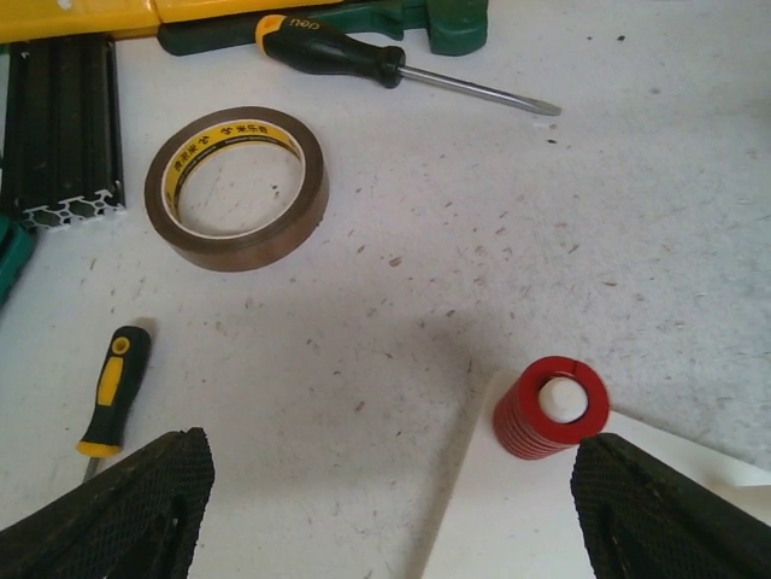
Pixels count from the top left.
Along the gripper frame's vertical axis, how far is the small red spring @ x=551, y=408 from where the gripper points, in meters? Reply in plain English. The gripper's vertical error to the small red spring @ x=551, y=408, expressed in its own frame, is 0.025m down.
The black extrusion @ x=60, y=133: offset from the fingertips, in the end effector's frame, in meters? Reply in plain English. Using the gripper's own axes, the move from the fingertips to the black extrusion @ x=60, y=133 is 0.202m to the left, 0.039m up and 0.218m forward.
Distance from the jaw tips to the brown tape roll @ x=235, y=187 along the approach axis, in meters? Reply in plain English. To be level with the brown tape roll @ x=235, y=187, the gripper must still advance 0.203m.
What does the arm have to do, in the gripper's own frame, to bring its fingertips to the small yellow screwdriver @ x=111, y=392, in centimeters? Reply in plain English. Using the gripper's own axes, the move from the fingertips to the small yellow screwdriver @ x=111, y=392 is 13.2cm to the left, 6.2cm down and 10.2cm forward.
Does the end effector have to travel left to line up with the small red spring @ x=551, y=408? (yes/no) No
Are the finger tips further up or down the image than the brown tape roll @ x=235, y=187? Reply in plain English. In the image, the finger tips appear further down.
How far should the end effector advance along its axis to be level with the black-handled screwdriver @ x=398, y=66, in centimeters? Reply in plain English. The approach depth from the fingertips to the black-handled screwdriver @ x=398, y=66 is about 24.8cm.
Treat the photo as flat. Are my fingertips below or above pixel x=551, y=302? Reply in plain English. In the photo, the fingertips are below pixel x=551, y=302.
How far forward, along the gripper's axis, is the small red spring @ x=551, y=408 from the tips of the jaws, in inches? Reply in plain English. The along-axis distance from the fingertips to the small red spring @ x=551, y=408 works out to 1.9in.
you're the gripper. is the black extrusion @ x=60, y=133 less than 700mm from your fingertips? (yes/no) Yes
